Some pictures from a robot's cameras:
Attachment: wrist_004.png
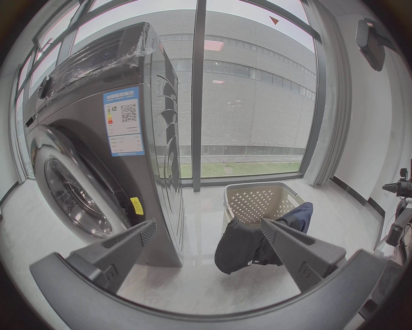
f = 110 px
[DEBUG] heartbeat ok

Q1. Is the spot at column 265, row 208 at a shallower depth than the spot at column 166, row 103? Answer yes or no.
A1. no

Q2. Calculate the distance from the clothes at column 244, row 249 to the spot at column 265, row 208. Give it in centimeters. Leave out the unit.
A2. 39.1

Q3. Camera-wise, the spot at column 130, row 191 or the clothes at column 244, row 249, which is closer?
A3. spot at column 130, row 191

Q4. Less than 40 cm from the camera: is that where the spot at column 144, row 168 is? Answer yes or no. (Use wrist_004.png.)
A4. yes

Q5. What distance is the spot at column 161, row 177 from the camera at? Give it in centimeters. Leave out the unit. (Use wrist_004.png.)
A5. 23.8

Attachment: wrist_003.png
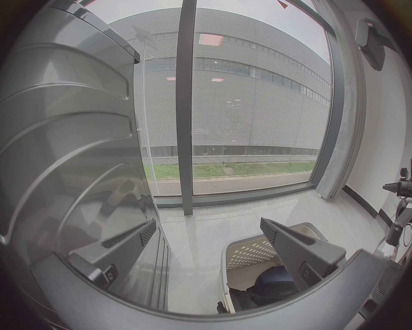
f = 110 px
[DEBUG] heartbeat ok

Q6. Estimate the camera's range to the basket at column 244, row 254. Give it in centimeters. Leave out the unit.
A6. 32.8

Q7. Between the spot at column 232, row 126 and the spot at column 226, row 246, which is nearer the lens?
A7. spot at column 226, row 246

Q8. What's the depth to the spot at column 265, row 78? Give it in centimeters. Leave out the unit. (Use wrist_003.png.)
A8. 57.3

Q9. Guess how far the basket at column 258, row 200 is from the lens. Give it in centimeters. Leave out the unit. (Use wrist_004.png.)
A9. 59.0

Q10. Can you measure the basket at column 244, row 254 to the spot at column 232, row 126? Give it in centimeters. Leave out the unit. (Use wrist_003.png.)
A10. 68.6

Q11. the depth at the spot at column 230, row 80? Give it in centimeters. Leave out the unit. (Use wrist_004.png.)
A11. 78.6

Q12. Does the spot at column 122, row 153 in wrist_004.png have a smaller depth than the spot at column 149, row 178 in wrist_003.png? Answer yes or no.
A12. yes

